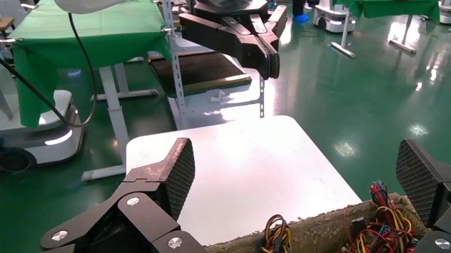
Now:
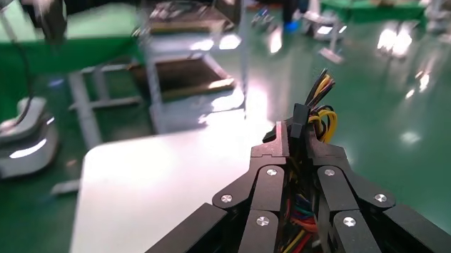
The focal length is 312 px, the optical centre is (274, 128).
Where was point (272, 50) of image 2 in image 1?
[283, 42]
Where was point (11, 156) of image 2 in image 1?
[45, 144]
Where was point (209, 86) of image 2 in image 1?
[227, 79]
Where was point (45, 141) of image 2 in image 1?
[72, 131]
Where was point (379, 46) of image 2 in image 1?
[390, 39]
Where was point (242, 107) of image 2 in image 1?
[259, 101]
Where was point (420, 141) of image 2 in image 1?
[427, 134]
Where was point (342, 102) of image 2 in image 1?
[353, 95]
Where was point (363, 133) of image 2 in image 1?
[374, 126]
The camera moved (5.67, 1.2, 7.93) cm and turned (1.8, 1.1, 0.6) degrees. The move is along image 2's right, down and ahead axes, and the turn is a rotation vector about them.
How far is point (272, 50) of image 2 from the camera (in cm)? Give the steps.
Match in image 1: (283, 42)
Lens distortion: small
Corrected for the turn = (283, 42) rotated by (-1.8, -1.1, -0.6) degrees = (276, 52)
Shift in x = 276 - 272 = 4 px, too small to triangulate
Depth by eye ~ 412.5 cm
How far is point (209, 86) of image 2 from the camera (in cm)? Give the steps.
Match in image 1: (227, 79)
Lens distortion: small
Corrected for the turn = (227, 79) rotated by (-1.8, -1.1, -0.6) degrees = (221, 89)
Shift in x = 221 - 209 = 12 px
Pixels from centre = 221 - 274 = -53 px
Depth = (focal length * move right - pixels from centre * move ahead) / shift = (312 * 5.67 - (-53) * 7.93) / 12 = (1769.04 - (-420.29)) / 12 = 2189.33 / 12 = 182.4 cm
